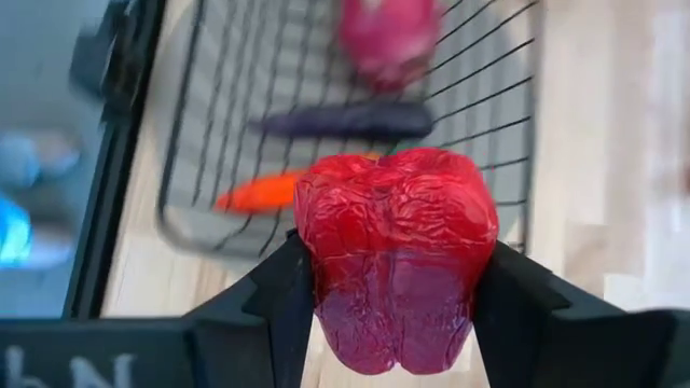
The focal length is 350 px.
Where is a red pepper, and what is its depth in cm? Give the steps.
Location: (396, 219)
Endpoints: (314, 271), (490, 254)
Apparent size = sqrt((490 - 314)^2 + (271 - 254)^2) = 177 px
Physical size ≈ 4.4 cm
Depth = focal length * physical size / apparent size = 350 * 4.4 / 177 = 8.7 cm
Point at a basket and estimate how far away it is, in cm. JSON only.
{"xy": [266, 66], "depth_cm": 33.4}
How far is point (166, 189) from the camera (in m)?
0.31
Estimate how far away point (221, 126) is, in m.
0.32
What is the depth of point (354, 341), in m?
0.10
